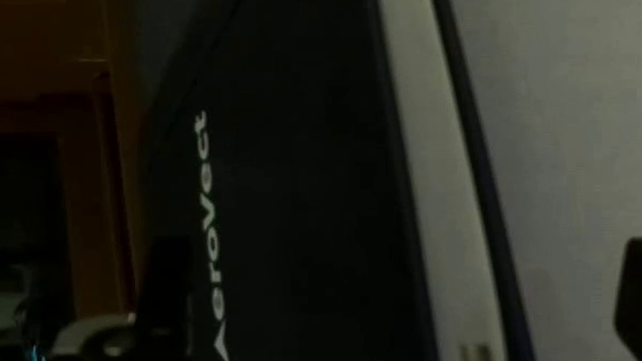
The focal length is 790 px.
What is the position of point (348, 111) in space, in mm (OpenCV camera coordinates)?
(5, -13, 145)

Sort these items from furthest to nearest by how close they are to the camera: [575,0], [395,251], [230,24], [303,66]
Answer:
[575,0] > [230,24] > [303,66] > [395,251]

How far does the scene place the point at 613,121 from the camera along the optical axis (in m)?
0.296

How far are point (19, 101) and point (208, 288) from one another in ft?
0.651

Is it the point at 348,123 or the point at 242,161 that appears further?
the point at 242,161

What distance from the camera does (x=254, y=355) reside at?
0.198 m

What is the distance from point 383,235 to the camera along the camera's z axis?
5.30 inches

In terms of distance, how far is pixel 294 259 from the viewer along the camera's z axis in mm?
172

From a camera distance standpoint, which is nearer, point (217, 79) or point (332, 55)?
point (332, 55)

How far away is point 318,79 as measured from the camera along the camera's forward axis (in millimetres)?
159

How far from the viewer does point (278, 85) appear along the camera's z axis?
17.9 centimetres

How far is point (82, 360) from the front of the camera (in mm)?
110

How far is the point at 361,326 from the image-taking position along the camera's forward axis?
144mm

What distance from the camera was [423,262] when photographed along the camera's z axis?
0.127m

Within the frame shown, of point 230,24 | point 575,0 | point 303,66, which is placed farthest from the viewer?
point 575,0

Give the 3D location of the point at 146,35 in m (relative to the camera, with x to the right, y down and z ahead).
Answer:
(-0.074, -0.061, 0.331)

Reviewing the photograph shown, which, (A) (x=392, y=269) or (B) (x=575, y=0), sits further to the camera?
(B) (x=575, y=0)

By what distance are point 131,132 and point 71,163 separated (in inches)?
2.31

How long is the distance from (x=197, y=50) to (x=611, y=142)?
15.5 centimetres

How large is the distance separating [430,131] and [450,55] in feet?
0.052

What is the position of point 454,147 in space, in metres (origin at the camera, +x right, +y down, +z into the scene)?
(0.022, -0.005, 0.133)

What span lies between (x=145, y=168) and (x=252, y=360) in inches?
5.12

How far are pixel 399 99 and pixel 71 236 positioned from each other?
0.917ft
